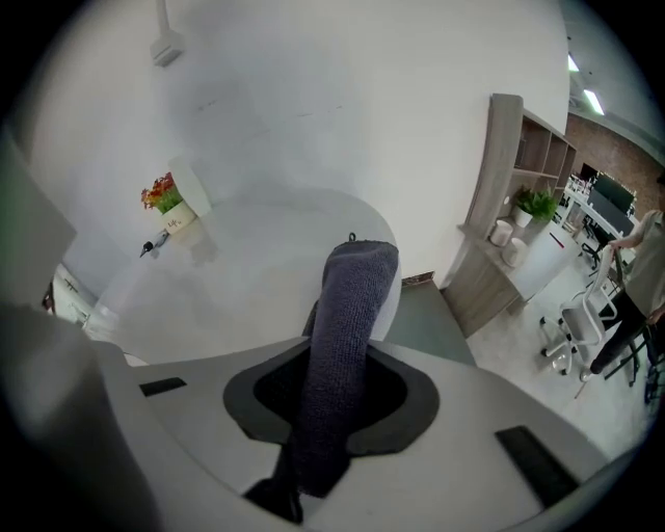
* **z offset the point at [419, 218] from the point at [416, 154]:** 7.0 in
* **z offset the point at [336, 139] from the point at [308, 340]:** 11.6 in
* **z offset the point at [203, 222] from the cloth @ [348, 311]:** 11.2 in
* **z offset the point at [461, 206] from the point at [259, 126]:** 9.1 in
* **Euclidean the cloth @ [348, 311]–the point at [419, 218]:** 25.9 in
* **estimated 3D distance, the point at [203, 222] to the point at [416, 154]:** 27.6 in
